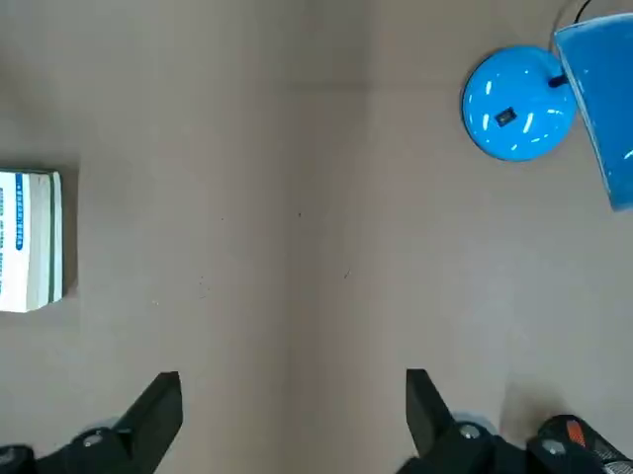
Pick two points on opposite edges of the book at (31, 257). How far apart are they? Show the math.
True size: about 17.0 cm
Endpoints: (31, 171), (31, 310)
Apparent size = 310 - 171 = 139 px
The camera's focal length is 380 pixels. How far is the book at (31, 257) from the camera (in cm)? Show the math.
Depth = focal length * true size / apparent size = 380 * 17.0 / 139 = 46.5 cm
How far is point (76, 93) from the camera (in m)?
0.484
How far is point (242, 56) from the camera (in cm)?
47.8
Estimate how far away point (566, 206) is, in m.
0.495
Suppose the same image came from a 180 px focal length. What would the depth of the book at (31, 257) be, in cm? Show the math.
Depth = focal length * true size / apparent size = 180 * 17.0 / 139 = 22.0 cm
